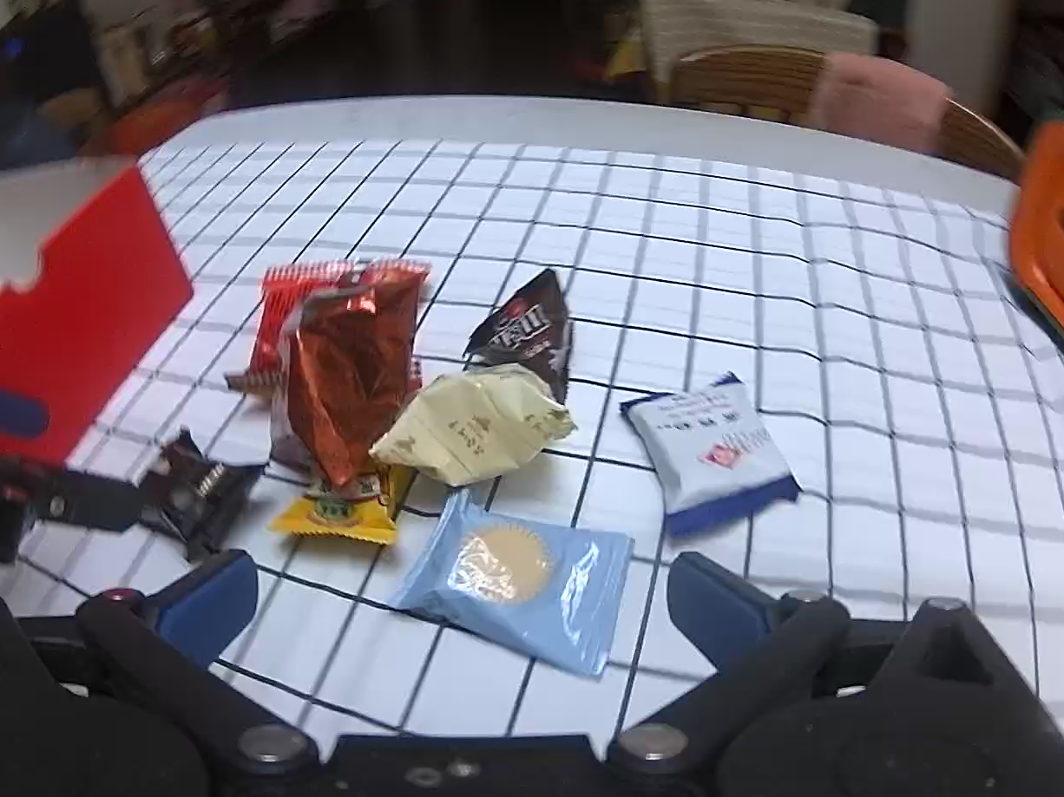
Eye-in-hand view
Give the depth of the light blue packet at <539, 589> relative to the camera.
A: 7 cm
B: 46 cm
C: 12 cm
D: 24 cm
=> D
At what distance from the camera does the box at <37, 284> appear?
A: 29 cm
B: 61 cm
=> A
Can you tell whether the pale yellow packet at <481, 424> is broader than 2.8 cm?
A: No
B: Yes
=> B
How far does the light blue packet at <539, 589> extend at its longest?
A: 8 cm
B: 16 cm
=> A
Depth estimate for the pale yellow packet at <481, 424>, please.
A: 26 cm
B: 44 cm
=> A
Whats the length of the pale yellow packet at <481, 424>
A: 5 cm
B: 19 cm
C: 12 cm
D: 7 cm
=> D
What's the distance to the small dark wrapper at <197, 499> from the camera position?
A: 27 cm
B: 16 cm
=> A
